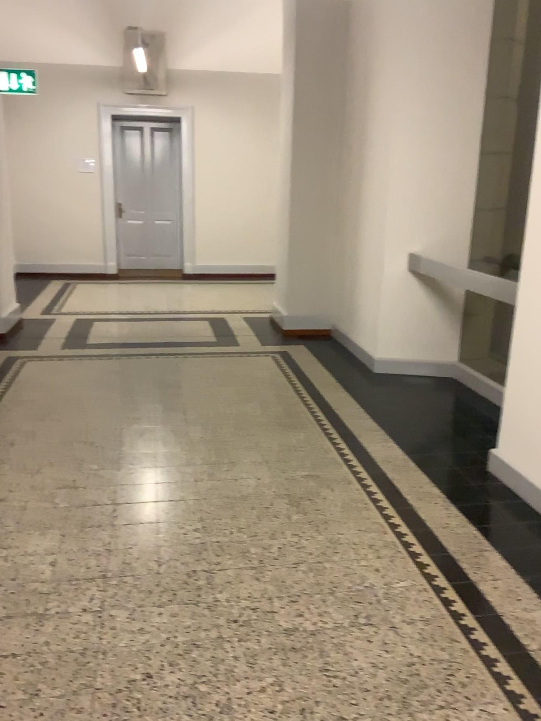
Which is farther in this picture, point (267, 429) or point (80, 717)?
point (267, 429)

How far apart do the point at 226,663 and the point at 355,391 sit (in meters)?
3.00

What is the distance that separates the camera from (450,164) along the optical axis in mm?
4976

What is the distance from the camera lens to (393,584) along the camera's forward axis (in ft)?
8.48

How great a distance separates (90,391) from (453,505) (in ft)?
8.57

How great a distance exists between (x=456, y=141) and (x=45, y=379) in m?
3.46

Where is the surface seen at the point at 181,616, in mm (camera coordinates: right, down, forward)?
(-308, 889, 2353)

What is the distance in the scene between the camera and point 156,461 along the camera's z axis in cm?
361

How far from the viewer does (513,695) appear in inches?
80.6

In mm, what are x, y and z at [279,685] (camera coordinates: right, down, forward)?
(28, 982, 2053)

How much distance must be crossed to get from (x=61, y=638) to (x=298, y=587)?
858mm

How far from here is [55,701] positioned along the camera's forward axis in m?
1.95

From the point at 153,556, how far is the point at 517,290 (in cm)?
209

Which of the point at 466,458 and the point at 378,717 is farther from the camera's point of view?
the point at 466,458

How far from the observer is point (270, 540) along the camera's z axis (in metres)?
2.87

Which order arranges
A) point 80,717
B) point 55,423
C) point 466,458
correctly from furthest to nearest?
point 55,423 > point 466,458 > point 80,717

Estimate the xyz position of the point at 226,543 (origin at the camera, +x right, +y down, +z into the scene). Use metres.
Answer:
(-0.19, 0.77, 2.83)

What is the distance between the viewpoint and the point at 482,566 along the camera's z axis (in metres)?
2.73

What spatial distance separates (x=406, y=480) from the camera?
11.4 ft

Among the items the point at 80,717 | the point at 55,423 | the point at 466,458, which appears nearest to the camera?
the point at 80,717

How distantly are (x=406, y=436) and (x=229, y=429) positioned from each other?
3.50 ft

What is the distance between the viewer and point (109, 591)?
2471 mm
